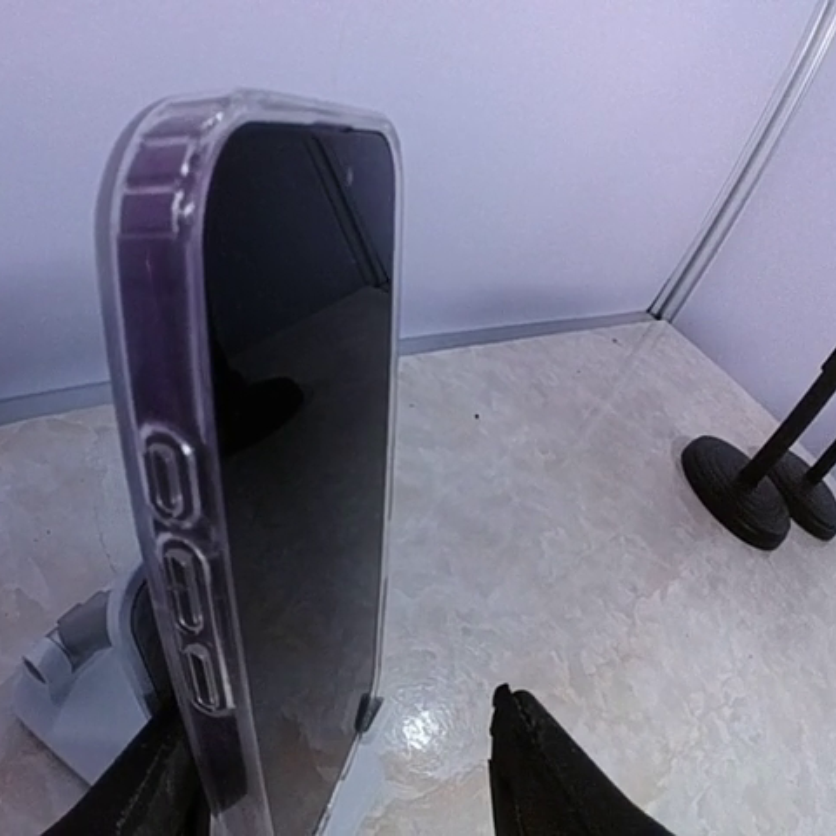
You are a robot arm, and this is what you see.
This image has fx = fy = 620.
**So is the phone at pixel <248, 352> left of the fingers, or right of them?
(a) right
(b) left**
(b) left

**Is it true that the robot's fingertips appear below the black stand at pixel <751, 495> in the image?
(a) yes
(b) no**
(a) yes

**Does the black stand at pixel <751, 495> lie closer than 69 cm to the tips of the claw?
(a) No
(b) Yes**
(b) Yes

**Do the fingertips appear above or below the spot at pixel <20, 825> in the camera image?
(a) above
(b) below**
(a) above

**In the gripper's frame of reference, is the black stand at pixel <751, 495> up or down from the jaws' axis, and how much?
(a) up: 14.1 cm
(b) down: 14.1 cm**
(b) down: 14.1 cm

